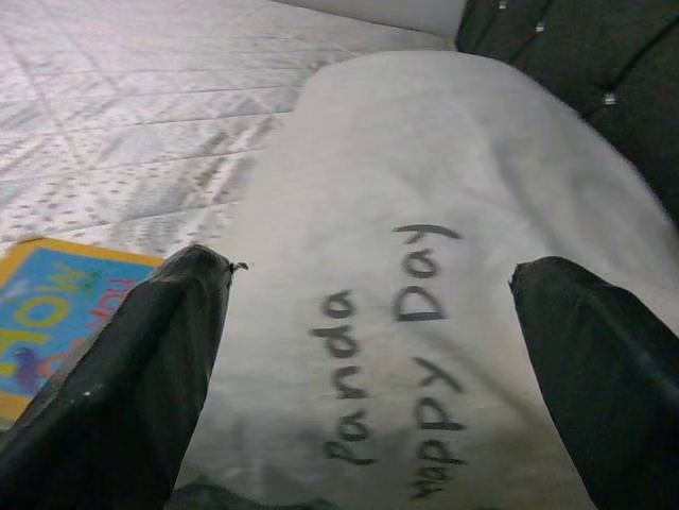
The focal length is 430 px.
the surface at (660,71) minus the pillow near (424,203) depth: 12 cm
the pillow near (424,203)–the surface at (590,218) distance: 9 cm
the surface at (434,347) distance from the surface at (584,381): 12 cm
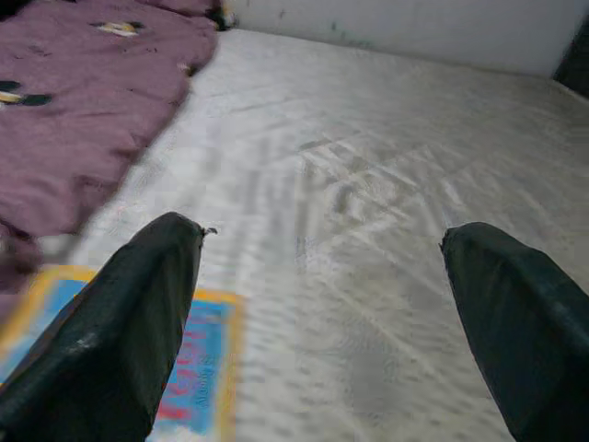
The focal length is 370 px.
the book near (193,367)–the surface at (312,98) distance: 71 cm
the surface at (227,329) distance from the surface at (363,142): 50 cm
